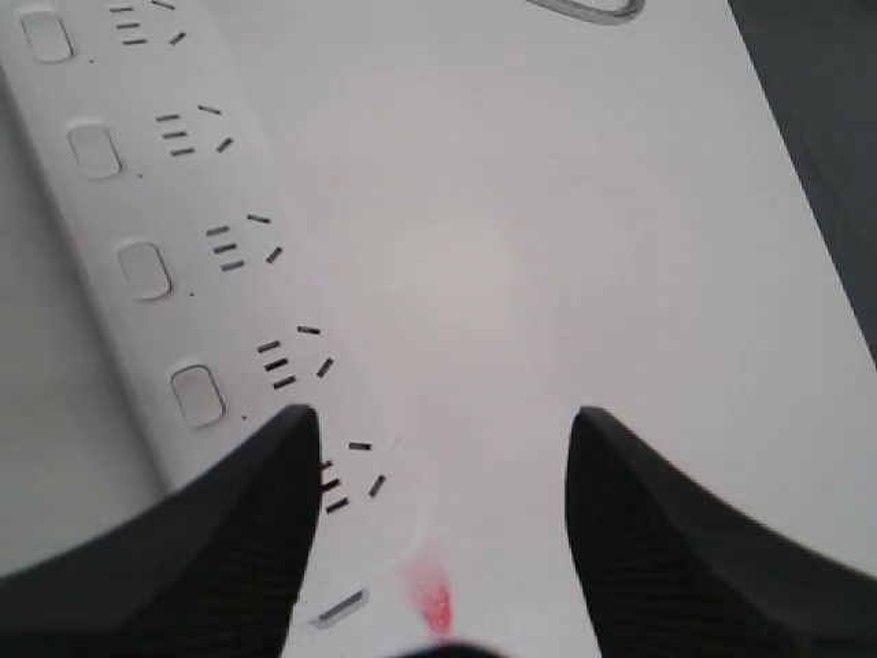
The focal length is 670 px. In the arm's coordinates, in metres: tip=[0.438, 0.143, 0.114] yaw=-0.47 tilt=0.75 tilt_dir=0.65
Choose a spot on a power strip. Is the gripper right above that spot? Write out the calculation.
Power strip: at (189, 246)
Going straight down, the gripper lands at: (286, 498)
Offset right in the picture ≈ -0.045 m
Offset up in the picture ≈ 0.077 m
Picture right, in the arm's axes = (cos(yaw), sin(yaw)) = (cos(-0.47), sin(-0.47)) = (0.892, -0.453)
Picture up, in the arm's axes = (-sin(yaw), cos(yaw)) = (0.453, 0.892)
Move = offset right × picture right + offset up × picture up = -0.045 × (0.892, -0.453) + 0.077 × (0.453, 0.892) = (-0.005, 0.089) m
Target = tip + move = (0.438, 0.143) + (-0.005, 0.089) = (0.433, 0.232) m
Length of the move = √((-0.005)² + 0.089²) = 0.089 m
Lined up (within 0.02 m)? 0.089 ≥ 0.02, so no
